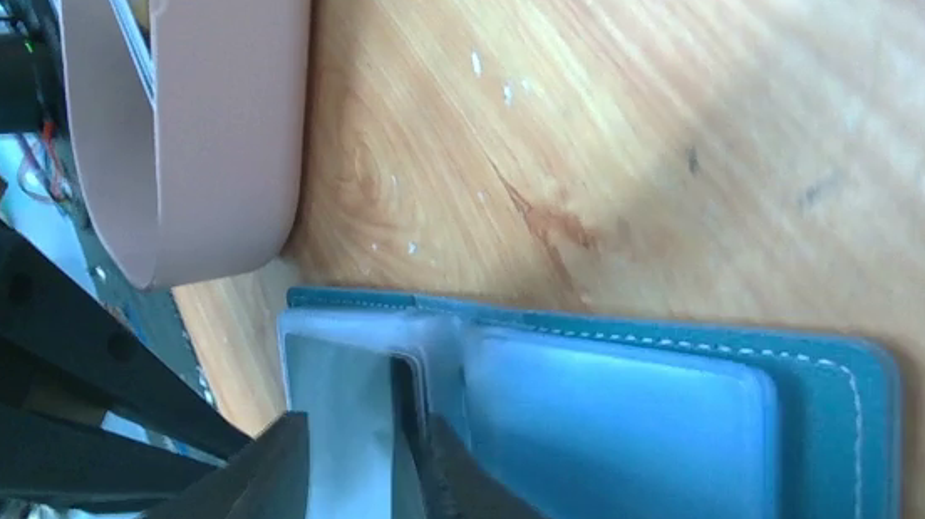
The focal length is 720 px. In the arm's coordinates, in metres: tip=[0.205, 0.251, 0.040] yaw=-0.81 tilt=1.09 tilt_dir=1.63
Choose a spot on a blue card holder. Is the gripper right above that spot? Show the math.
Blue card holder: pixel (833, 374)
Where the gripper would land: (387, 420)
Gap right in the picture ~ 0.078 m
Gap up in the picture ~ 0.028 m
Picture right, in the arm's axes = (cos(yaw), sin(yaw)) = (cos(-0.81), sin(-0.81)) = (0.689, -0.724)
Picture up, in the arm's axes = (-sin(yaw), cos(yaw)) = (0.724, 0.689)
Move = gap right * picture right + gap up * picture up = 0.078 * (0.689, -0.724) + 0.028 * (0.724, 0.689) = (0.074, -0.037) m
New position = tip + move = (0.205, 0.251) + (0.074, -0.037) = (0.279, 0.214) m
Distance to move = sqrt(0.074**2 + (-0.037)**2) = 0.083 m
Lined up (within 0.02 m)? 0.083 >= 0.02, so no
